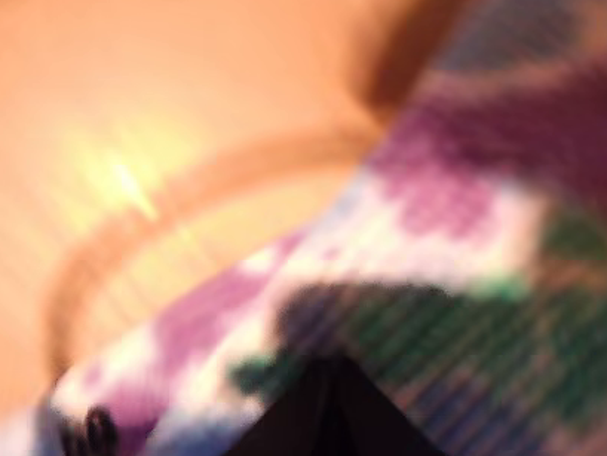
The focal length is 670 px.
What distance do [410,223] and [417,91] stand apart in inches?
0.98

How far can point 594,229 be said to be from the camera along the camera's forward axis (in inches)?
5.05

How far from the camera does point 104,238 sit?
132mm

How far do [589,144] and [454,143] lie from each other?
2.5 cm

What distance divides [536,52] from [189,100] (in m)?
0.065

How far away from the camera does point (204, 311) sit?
13.3 centimetres

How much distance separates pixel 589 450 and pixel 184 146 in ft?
0.332

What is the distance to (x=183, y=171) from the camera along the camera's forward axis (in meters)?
0.129

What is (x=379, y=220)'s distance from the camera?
129 millimetres

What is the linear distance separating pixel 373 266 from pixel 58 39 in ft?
0.236

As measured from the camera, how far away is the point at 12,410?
0.139 meters

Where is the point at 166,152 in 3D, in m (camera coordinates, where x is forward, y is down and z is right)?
(0.128, -0.014, -0.026)

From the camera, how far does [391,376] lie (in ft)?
0.430

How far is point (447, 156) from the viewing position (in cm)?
12.6

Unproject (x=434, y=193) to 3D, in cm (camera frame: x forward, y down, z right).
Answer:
(12.7, -0.7, 2.5)

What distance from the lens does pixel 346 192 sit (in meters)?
0.128

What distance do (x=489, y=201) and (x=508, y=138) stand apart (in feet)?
0.040

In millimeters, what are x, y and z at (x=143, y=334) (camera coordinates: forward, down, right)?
(135, 21, -32)
